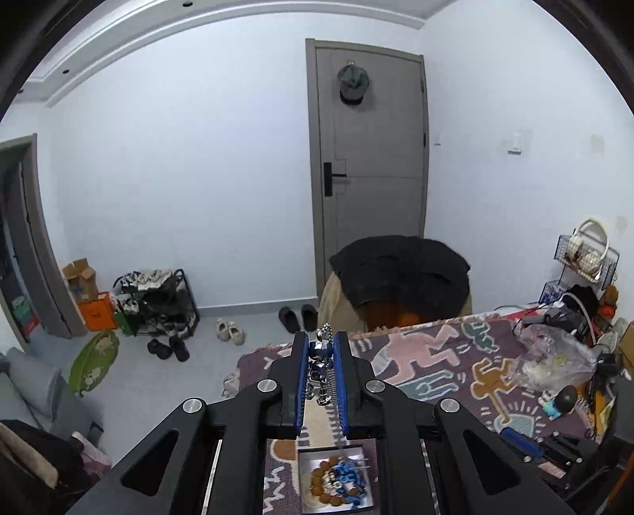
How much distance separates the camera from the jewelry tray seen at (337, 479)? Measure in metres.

I'd estimate 0.278 m.

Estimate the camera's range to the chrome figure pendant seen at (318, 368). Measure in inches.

I'd estimate 4.6 in.

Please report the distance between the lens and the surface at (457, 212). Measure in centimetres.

Approximately 135.4 cm.

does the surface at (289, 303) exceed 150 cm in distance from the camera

yes

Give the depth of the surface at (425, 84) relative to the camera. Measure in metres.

1.264 m from the camera.

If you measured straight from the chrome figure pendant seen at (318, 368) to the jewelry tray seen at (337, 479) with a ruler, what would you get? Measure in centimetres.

roughly 31.1 cm

